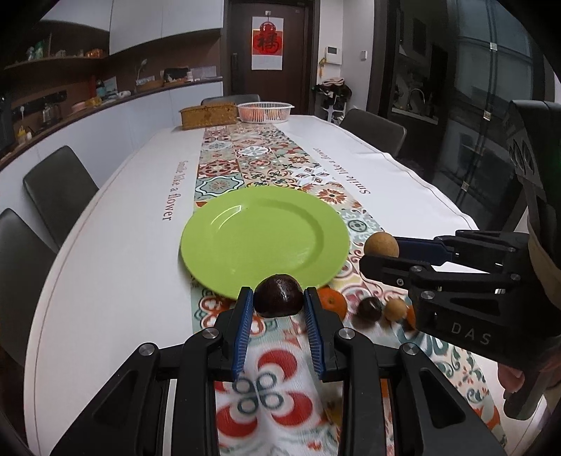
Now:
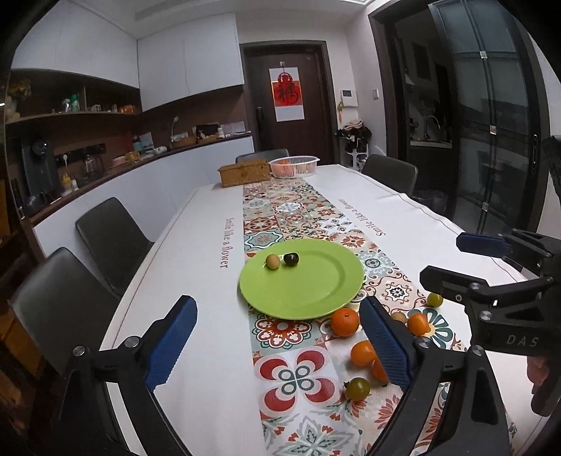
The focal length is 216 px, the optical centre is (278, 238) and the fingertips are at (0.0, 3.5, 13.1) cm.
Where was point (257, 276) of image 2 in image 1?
[204, 233]
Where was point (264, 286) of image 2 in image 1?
[212, 247]
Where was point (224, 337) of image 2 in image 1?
[157, 321]
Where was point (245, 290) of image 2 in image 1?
[186, 252]
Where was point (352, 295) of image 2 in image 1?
[337, 267]
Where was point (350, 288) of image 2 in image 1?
[333, 257]
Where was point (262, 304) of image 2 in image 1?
[207, 274]
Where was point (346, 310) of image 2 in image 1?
[330, 292]
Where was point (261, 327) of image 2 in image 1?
[207, 308]
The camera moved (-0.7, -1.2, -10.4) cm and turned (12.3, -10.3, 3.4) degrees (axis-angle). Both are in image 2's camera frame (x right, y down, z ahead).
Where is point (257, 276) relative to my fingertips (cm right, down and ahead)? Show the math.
Match in image 1: (204, 233)
Lens distortion: too large to triangulate
Depth ≈ 39.3 cm
Right of the camera = (x − centre x) × depth / focal length = (257 − 278) × 39.3 / 216 = -3.8 cm
Down from the camera = (y − centre y) × depth / focal length = (276 − 238) × 39.3 / 216 = 6.9 cm
From the fingertips = (right, down, depth) − fingertips = (-3.8, 6.9, 39.3) − (0.0, 3.5, 13.1) = (-3.8, 3.4, 26.2) cm
Between the fingers? no
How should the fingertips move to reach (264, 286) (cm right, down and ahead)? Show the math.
Match in image 1: (212, 247)
Lens distortion: small
Without the rotation = (212, 247) rotated by (-12.3, 10.3, -3.4) degrees = (253, 296)
Parallax in x = 253 − 264 = -11 px
Pixels from centre = 253 − 278 = -25 px
Depth = (focal length × move right − pixels from centre × move ahead) / parallax = (216 × (-0.7) − (-25) × (-10.4)) / (-11) = (-151.2 − 260) / (-11) = -411.2 / (-11) = 37.4 cm
Right of the camera ≈ -2.3 cm
Down from the camera ≈ 8.5 cm
From the fingertips = (right, down, depth) − fingertips = (-2.3, 8.5, 37.4) − (0.0, 3.5, 13.1) = (-2.3, 5.0, 24.3) cm
Between the fingers? no
